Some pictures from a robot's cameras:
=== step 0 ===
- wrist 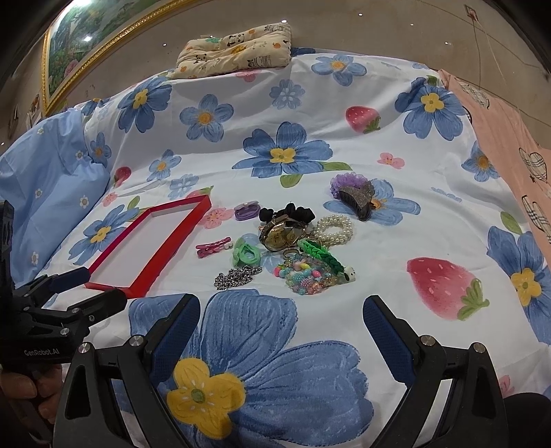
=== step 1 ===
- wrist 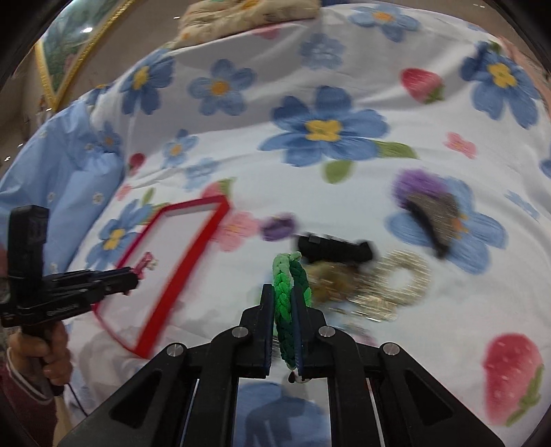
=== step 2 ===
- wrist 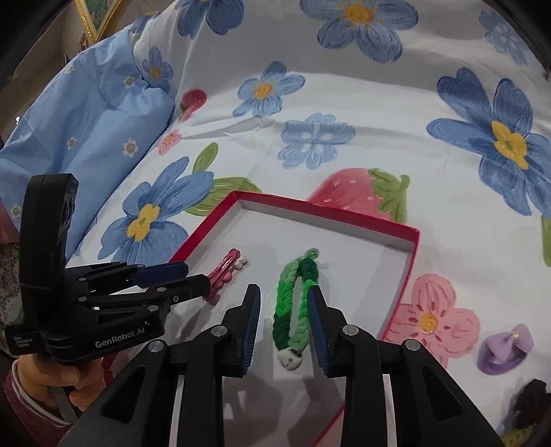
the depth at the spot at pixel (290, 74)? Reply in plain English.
Approximately 30 cm.

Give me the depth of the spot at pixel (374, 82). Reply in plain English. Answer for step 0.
About 51 cm from the camera.

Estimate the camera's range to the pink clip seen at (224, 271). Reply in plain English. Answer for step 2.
20 cm or so.

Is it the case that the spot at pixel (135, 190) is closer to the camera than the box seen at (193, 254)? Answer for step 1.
no

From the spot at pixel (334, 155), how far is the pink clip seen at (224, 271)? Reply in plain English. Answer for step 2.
Just about 19 cm.

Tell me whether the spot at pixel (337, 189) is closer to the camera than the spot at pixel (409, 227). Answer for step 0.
no

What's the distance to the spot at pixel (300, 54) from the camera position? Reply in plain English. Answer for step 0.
Estimated at 53 cm.

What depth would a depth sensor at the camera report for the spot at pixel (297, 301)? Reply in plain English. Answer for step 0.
Roughly 20 cm from the viewpoint.

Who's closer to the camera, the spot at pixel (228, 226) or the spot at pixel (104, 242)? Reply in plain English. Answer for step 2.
Going with the spot at pixel (228, 226).

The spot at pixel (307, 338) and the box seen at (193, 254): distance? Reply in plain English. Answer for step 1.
That's roughly 25 cm.

